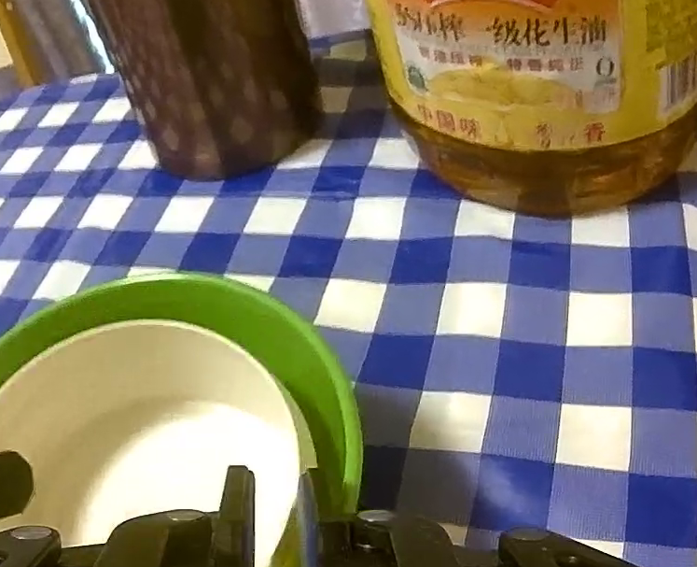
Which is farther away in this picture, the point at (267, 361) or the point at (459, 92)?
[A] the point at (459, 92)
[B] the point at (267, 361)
A
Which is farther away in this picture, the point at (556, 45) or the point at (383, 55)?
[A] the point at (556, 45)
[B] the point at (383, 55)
B
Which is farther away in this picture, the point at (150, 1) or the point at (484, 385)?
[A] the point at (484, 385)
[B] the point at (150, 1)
B
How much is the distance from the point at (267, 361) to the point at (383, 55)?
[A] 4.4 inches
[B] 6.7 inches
B
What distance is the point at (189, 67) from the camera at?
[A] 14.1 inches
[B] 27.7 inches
A
